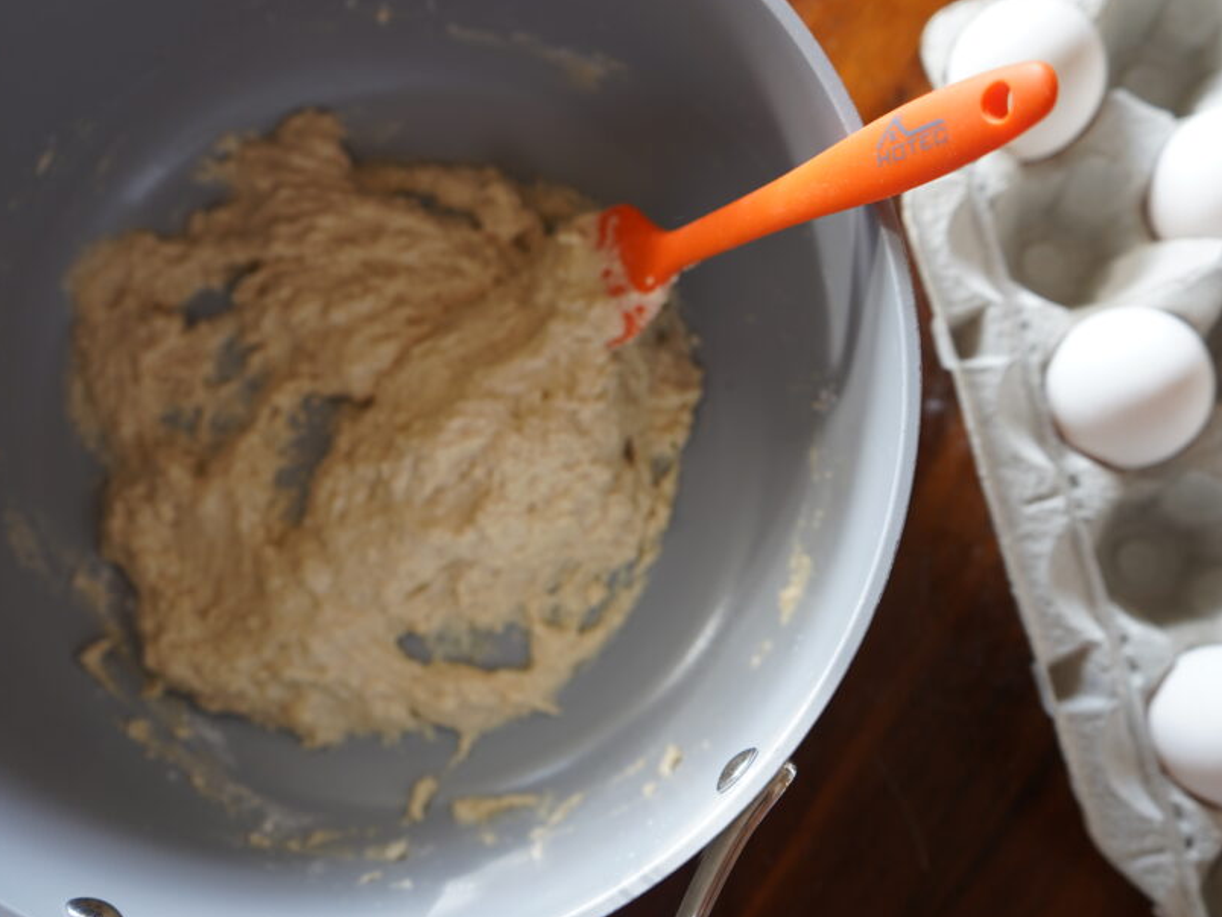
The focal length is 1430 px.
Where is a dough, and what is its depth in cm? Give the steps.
Pixel: (374, 438)
Edge pixels: (137, 233), (604, 639)
Apparent span = sqrt((604 - 137)^2 + (639 - 233)^2) = 619 px
True span: about 17.7 cm
Depth = focal length * true span / apparent span = 1430 * 17.7 / 619 = 40.9 cm
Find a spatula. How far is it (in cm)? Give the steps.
Pixel: (829, 181)
Edge pixels: (605, 280), (1057, 78)
Apparent span = sqrt((1057 - 605)^2 + (280 - 78)^2) = 495 px
True span: about 10.5 cm
Depth = focal length * true span / apparent span = 1430 * 10.5 / 495 = 30.3 cm
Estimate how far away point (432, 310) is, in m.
0.414
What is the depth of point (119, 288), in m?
0.416
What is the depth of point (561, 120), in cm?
42.3
